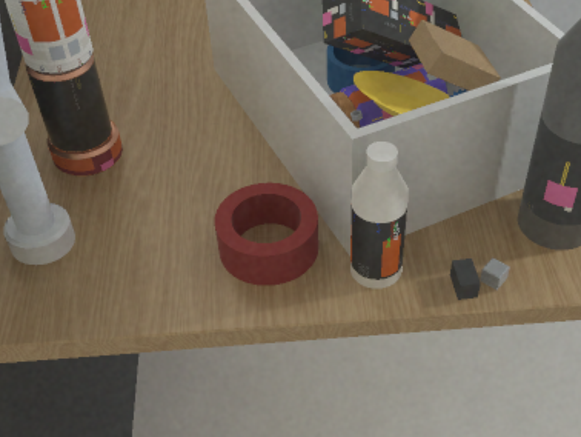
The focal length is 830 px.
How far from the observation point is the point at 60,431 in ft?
4.141

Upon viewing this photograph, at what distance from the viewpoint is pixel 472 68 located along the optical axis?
36.32 inches

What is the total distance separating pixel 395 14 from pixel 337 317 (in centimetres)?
38.7

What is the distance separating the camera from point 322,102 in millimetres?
854

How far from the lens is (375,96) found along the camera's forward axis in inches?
38.04

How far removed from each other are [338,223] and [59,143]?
347 mm

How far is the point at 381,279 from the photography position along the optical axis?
887 millimetres

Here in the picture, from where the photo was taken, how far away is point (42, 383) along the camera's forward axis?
3.910 feet

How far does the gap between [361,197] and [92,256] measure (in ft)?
1.064

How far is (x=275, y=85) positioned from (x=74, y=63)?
0.220 meters

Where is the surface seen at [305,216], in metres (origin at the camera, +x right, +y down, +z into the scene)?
(0.016, -0.002, 0.913)

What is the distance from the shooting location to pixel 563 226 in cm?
90.0

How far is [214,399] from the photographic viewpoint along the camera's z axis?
1.837 meters

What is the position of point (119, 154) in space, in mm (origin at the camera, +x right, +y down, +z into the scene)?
(-210, -78, 1055)

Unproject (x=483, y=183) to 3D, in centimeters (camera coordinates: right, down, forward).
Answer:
(22.4, -4.0, 95.6)

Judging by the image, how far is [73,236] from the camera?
0.955m
